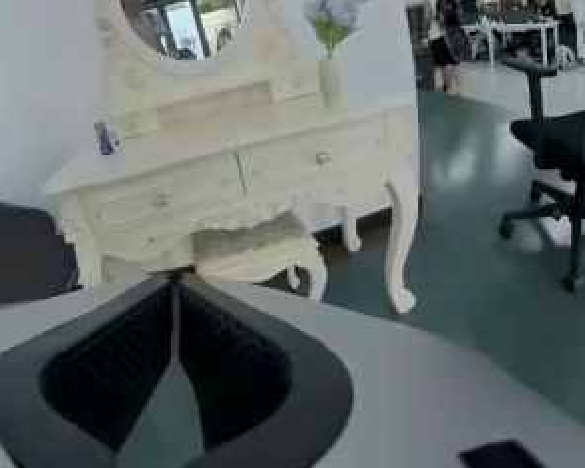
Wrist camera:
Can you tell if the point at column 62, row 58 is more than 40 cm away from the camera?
Yes.
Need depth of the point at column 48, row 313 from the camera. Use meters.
Approximately 0.07 m.
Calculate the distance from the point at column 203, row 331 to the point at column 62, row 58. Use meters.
Approximately 1.09 m.
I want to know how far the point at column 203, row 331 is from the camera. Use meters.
Approximately 0.10 m.
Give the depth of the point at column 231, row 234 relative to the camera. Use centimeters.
Approximately 93 cm.
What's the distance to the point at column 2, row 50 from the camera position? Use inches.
Approximately 23 in.
